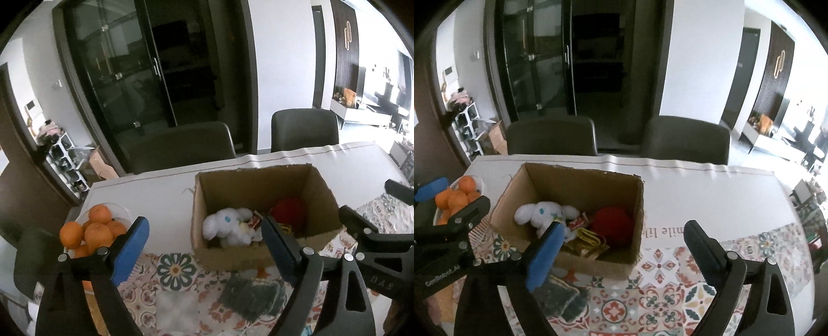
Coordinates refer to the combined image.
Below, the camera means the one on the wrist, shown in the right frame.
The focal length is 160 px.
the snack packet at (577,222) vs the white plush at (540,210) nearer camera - the white plush
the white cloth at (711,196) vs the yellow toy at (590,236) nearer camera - the yellow toy
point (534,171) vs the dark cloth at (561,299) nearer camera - the dark cloth at (561,299)
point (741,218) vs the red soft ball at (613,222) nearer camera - the red soft ball at (613,222)
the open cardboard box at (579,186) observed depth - 296 millimetres
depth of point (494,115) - 1156 millimetres
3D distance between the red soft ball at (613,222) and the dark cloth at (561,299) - 184 millimetres
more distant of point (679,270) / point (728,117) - point (728,117)
